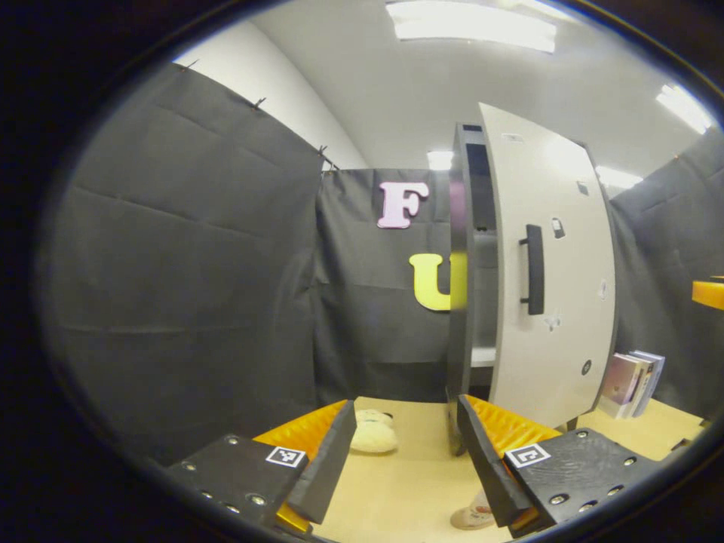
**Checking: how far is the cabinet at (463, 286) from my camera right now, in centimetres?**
49.2 cm or so.

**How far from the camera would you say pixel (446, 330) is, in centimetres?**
Its depth is about 105.3 cm.

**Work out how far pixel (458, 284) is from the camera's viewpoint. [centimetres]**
55.7 cm.

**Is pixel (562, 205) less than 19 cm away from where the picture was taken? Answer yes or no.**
No

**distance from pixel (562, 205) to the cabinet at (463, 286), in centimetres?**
Best guess: 30.0 cm.

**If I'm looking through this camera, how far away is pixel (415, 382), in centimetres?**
Estimated at 102.4 cm.

